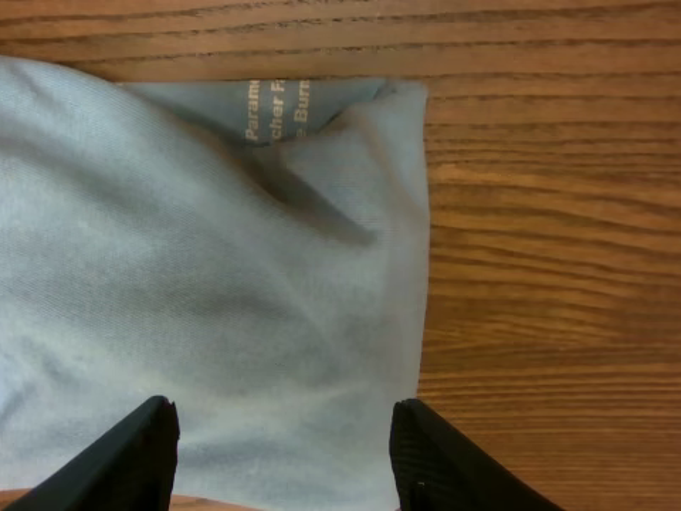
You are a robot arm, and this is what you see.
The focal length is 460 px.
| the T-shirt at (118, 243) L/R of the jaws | left |
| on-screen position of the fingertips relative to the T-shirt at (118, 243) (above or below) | below |
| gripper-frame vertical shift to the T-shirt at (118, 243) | up 0.1 centimeters |
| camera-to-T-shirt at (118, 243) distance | 17.8 centimeters |
